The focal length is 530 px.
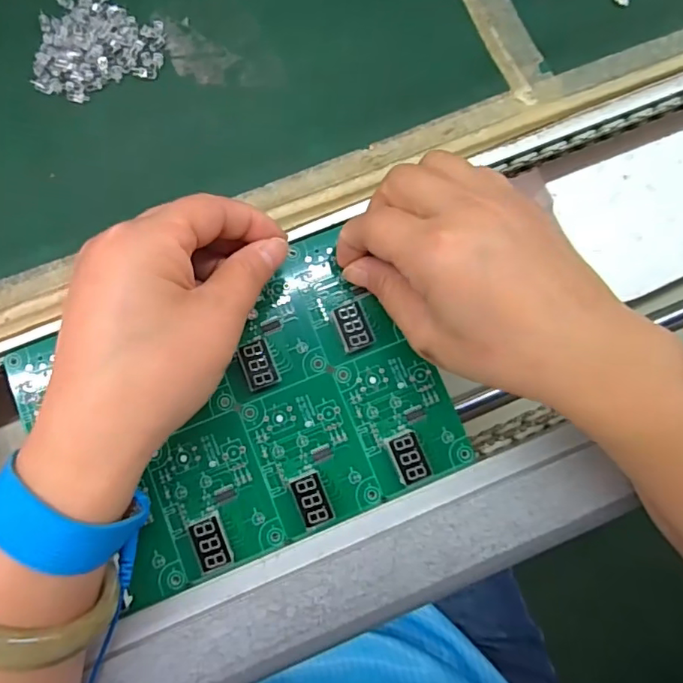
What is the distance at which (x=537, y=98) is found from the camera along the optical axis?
0.295 meters

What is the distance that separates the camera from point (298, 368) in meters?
0.278

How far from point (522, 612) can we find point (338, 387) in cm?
31.3

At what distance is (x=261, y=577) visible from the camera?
262 millimetres

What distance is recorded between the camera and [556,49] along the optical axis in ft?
0.986

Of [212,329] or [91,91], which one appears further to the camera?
[91,91]

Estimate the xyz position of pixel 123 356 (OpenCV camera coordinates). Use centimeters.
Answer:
(-7.4, 0.5, 17.5)

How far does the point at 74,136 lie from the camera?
262 mm

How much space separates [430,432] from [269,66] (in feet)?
0.702

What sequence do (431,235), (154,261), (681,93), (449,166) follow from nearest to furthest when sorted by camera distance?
(154,261), (431,235), (449,166), (681,93)

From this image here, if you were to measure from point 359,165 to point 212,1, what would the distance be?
0.425ft

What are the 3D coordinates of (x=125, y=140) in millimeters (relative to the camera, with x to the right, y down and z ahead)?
(-116, -108, 265)

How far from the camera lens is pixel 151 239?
0.184m

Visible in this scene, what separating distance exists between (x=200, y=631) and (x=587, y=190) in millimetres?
342

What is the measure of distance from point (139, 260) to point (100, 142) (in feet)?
0.417

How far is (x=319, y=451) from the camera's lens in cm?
27.6

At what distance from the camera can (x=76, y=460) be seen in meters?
0.175

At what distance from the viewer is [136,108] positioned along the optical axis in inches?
10.53

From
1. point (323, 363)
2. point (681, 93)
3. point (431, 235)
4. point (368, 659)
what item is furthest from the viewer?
point (368, 659)

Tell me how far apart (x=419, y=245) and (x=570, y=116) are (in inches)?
6.27

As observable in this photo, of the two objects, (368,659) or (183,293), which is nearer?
(183,293)

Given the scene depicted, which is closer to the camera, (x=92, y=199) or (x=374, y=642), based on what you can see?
(x=92, y=199)

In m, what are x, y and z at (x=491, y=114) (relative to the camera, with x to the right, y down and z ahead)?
(0.081, -0.125, 0.291)
